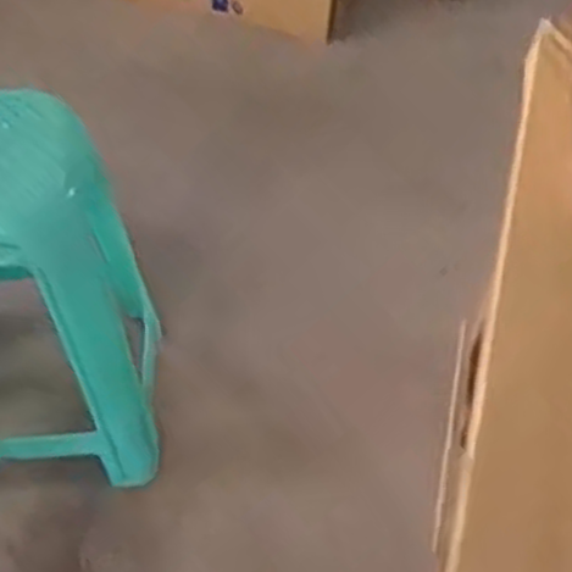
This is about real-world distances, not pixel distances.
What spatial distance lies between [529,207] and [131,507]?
1060 millimetres

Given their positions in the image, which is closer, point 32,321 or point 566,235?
point 566,235

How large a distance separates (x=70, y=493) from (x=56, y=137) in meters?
0.694

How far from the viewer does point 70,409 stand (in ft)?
6.338

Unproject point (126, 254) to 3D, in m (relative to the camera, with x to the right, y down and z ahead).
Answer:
(-0.264, -0.051, 1.610)

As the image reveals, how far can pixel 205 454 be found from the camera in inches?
81.04

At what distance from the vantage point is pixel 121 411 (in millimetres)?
1674

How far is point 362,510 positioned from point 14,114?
3.412 feet

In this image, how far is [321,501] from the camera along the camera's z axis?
197.5 centimetres

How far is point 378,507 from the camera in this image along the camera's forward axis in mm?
1941

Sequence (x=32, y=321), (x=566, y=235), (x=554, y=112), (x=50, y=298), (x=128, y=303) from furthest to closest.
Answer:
(x=32, y=321), (x=128, y=303), (x=50, y=298), (x=554, y=112), (x=566, y=235)

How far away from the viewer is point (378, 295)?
219.9 centimetres

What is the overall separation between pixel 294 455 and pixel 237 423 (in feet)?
0.466

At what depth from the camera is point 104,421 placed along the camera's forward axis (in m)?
1.672

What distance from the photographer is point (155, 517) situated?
172.4 cm

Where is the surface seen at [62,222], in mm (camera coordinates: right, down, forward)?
(-323, -91, 1409)

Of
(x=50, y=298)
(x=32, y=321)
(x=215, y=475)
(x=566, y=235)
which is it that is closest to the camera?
(x=566, y=235)

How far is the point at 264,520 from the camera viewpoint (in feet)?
6.498

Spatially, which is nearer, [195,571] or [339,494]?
[195,571]

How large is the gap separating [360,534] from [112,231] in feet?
2.715

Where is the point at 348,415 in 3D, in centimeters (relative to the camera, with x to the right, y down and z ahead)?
(12.9, 27.0, 202.8)

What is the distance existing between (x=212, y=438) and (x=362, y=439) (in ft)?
1.059

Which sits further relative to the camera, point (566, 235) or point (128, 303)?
point (128, 303)
